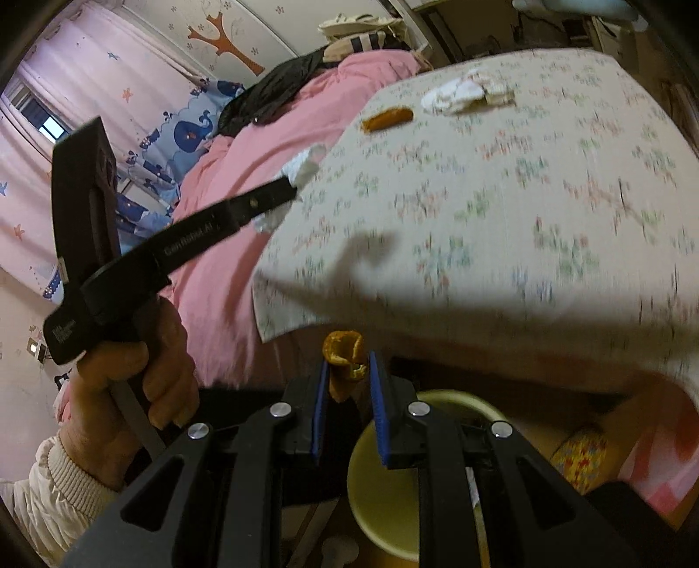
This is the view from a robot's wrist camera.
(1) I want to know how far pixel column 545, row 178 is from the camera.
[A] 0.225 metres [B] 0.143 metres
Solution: [B]
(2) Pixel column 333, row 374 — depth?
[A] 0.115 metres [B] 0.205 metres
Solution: [A]
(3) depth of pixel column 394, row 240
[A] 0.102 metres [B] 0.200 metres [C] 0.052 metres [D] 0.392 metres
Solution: [B]
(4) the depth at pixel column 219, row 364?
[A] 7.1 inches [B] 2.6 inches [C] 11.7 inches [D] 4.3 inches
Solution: [C]
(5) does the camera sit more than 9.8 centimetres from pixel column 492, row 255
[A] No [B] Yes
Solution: [B]
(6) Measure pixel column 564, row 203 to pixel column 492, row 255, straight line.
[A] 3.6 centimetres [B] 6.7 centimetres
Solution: [B]
